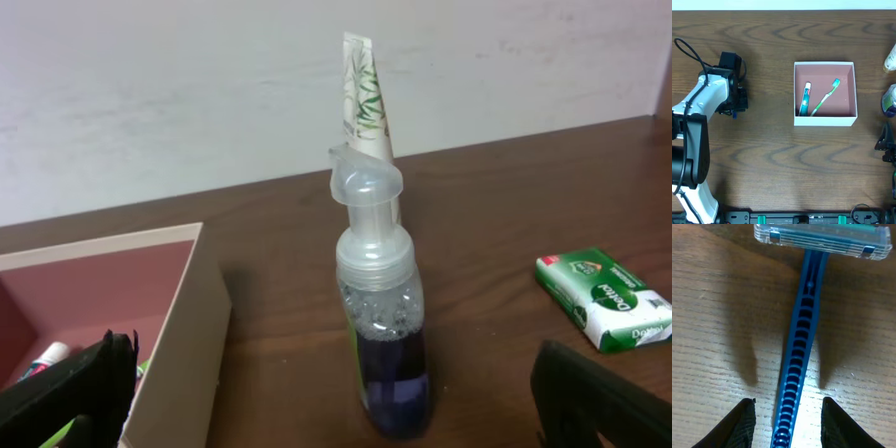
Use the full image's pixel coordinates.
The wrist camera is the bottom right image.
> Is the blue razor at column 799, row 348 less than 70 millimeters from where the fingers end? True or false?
true
